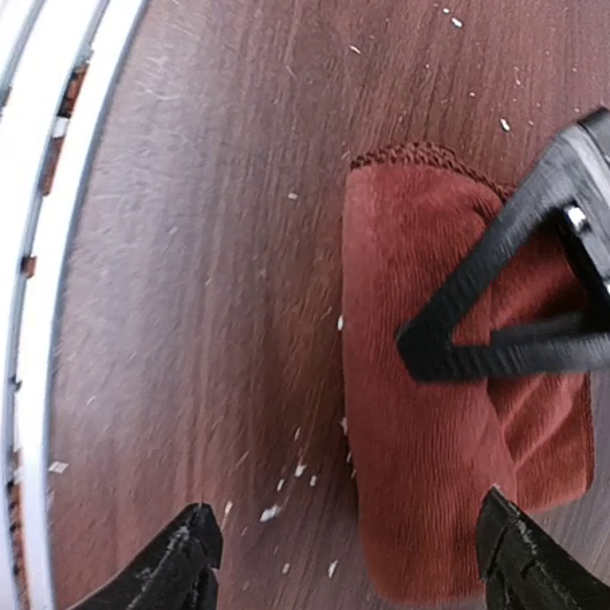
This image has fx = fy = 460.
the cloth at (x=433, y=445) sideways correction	Right by 26 mm
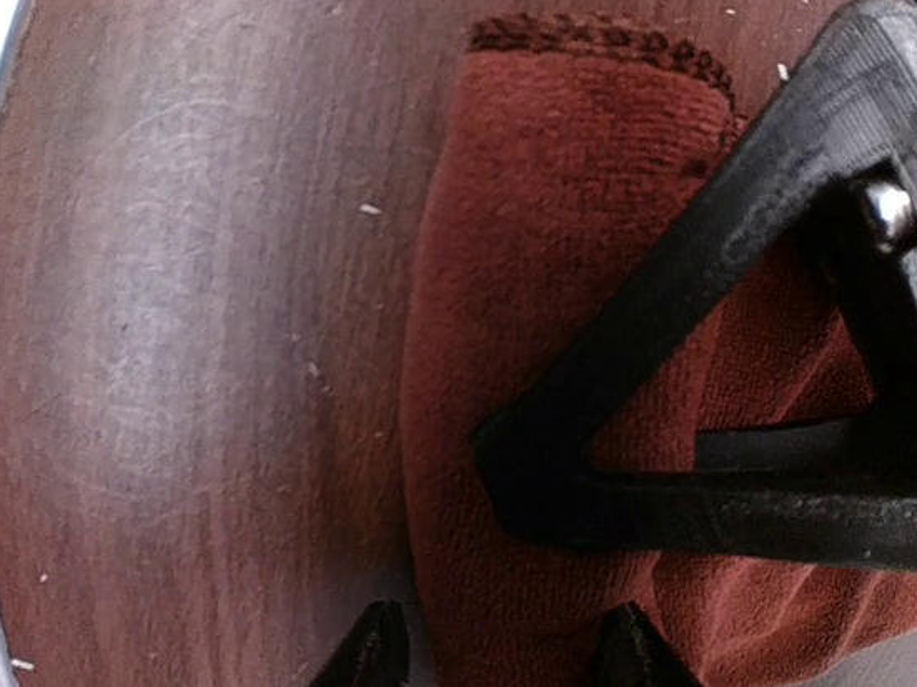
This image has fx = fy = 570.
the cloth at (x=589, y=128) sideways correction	Right by 10 mm
